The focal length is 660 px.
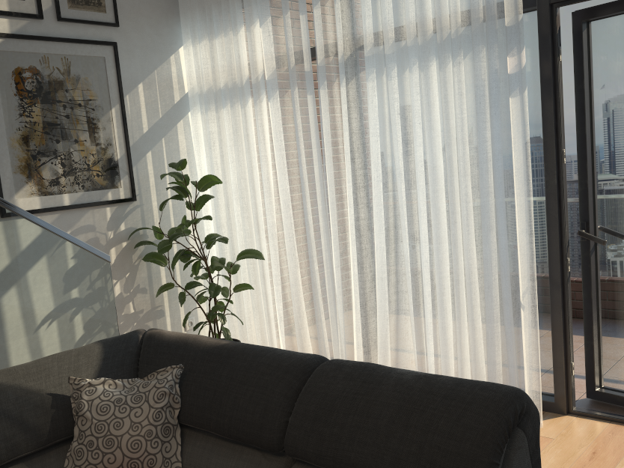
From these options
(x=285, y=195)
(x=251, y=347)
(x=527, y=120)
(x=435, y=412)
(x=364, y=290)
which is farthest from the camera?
(x=285, y=195)

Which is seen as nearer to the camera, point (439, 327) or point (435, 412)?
point (435, 412)

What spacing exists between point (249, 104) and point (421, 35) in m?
1.30

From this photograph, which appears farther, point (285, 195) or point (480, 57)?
point (285, 195)

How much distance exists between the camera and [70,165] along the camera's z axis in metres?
3.89

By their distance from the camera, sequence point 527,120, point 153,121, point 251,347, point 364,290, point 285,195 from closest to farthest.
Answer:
point 251,347 < point 527,120 < point 364,290 < point 285,195 < point 153,121

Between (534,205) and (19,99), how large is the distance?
111 inches

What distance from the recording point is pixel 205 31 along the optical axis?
4.31m

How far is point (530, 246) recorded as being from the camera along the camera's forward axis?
309 cm

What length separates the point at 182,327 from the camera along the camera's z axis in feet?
14.9

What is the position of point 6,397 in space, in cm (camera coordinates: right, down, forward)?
(-100, 54, 215)

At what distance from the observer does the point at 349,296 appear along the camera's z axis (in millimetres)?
3879

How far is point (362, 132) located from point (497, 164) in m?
0.88

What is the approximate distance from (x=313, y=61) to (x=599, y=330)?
227 cm

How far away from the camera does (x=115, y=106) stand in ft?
13.5

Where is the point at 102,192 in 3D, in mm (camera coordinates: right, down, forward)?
(-1286, -256, 4051)

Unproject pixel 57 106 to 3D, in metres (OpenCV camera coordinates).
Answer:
(-1.47, -0.74, 3.83)

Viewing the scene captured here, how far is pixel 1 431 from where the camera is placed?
2.06m

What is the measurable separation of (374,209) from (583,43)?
131cm

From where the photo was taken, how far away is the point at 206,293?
4.71 meters

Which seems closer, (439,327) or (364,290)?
(439,327)

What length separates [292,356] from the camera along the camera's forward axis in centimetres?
214

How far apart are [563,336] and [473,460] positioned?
6.36 feet
